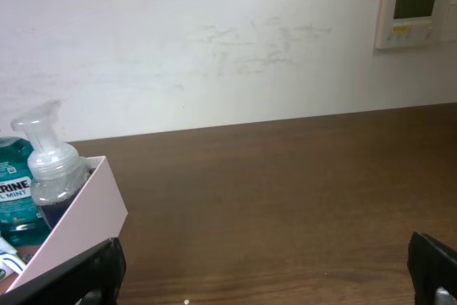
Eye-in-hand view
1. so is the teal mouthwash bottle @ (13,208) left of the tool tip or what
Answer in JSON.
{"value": true}
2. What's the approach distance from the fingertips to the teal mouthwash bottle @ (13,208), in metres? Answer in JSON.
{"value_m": 0.177}
